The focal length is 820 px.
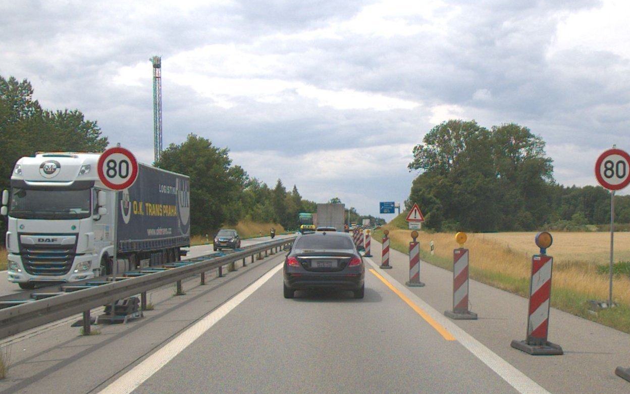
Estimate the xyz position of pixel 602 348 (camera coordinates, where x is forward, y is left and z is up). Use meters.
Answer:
(10.47, -3.77, -1.89)

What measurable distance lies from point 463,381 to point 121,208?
801 inches

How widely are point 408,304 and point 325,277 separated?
1818 mm

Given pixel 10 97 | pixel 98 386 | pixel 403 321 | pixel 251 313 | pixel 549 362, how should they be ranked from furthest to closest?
pixel 10 97, pixel 251 313, pixel 403 321, pixel 549 362, pixel 98 386

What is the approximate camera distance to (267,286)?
22.5m

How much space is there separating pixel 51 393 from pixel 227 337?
3.95m

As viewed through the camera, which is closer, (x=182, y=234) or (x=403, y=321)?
(x=403, y=321)

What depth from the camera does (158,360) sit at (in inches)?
372

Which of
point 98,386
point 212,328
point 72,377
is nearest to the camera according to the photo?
point 98,386

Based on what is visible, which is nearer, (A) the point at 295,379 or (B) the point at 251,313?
(A) the point at 295,379

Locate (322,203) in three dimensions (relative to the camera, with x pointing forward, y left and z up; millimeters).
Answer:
(75128, -750, -565)

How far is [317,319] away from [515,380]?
20.0 feet

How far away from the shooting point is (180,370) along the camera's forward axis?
886 cm

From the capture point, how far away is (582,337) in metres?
11.6

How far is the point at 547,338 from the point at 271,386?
5221 millimetres

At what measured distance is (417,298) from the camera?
18.2 m

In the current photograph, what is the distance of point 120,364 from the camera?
367 inches

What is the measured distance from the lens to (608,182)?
14.7m

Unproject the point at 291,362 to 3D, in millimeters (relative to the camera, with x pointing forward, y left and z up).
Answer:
(9332, 271, -1814)

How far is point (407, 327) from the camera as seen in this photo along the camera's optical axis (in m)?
12.9

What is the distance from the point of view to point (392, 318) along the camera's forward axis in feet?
46.5

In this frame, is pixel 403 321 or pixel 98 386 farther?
pixel 403 321

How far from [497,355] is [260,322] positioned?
4800 millimetres
